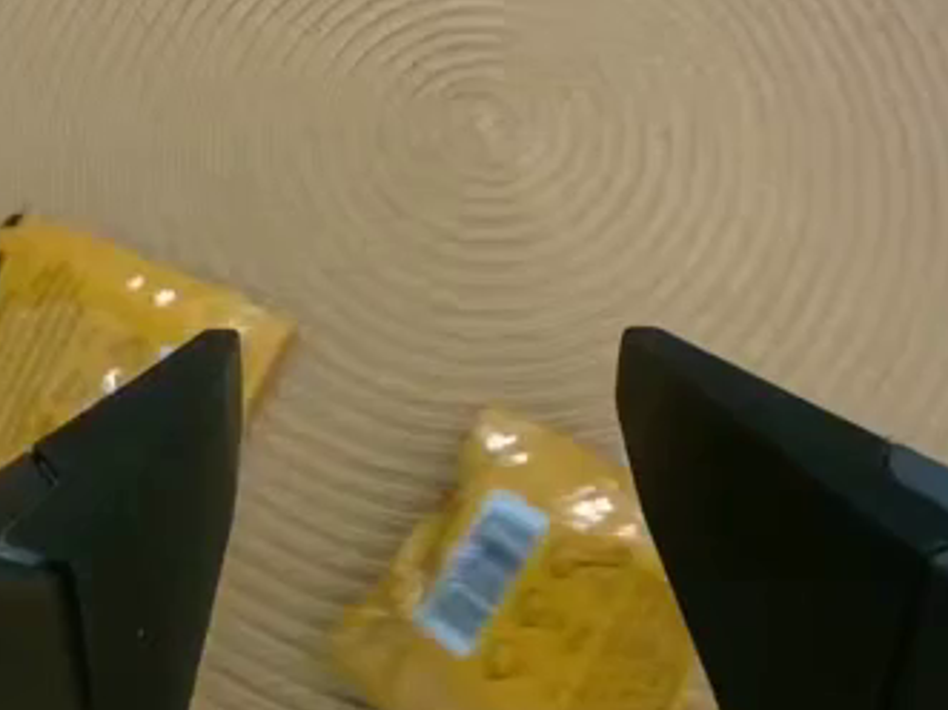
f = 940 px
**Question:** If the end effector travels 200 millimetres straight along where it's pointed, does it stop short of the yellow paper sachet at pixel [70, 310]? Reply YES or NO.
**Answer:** NO

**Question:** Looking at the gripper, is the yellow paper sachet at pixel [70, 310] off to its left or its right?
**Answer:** Left

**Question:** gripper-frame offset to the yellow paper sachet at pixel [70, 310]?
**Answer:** Left: 74 millimetres, then down: 34 millimetres, then forward: 89 millimetres

